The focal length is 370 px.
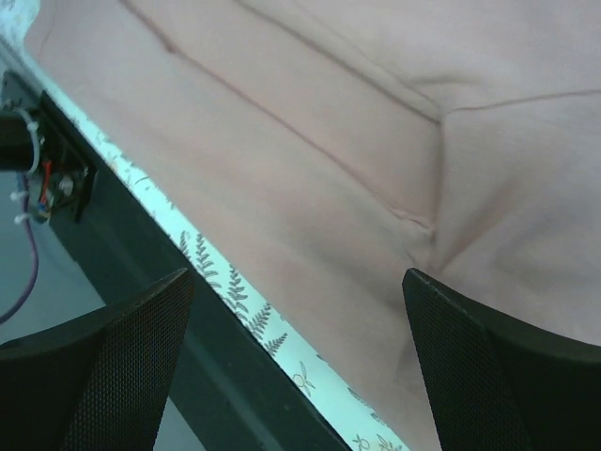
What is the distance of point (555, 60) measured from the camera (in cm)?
13.9

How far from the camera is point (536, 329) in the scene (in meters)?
0.087

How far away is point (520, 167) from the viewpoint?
150 mm

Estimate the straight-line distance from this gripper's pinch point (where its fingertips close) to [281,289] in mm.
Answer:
84

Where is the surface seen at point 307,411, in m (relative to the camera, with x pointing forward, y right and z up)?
(0.231, 0.004, -0.114)

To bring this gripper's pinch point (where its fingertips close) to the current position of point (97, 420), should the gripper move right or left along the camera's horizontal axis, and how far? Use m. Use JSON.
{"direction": "left", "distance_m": 0.043}

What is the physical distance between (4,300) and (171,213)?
0.333 m

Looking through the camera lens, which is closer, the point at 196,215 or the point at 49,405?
the point at 49,405

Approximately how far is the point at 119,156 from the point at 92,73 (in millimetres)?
79

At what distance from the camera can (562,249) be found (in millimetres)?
146

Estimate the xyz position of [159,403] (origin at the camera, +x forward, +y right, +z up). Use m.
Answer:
(0.114, -0.044, -0.054)

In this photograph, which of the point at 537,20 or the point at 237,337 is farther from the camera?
the point at 237,337

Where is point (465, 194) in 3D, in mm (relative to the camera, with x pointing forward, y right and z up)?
(161, 72, 16)

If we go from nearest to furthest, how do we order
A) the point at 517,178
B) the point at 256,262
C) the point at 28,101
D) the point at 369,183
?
the point at 517,178, the point at 369,183, the point at 256,262, the point at 28,101

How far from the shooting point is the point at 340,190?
7.78 inches

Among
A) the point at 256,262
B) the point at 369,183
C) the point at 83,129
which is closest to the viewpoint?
the point at 369,183

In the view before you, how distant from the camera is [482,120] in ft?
0.510

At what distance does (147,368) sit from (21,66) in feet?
1.454

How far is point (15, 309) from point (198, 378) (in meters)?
0.281

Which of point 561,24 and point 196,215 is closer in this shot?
point 561,24

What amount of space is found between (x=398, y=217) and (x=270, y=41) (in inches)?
4.87

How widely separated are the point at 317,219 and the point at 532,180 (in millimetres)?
105

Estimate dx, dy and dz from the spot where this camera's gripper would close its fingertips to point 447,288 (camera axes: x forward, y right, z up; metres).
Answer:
(-0.031, 0.049, 0.000)

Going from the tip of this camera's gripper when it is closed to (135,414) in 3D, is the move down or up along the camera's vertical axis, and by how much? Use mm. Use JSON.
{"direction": "down", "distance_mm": 31}

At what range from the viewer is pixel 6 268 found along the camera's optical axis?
0.462 meters

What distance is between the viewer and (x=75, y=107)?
0.341 meters

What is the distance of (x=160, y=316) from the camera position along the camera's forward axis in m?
0.113
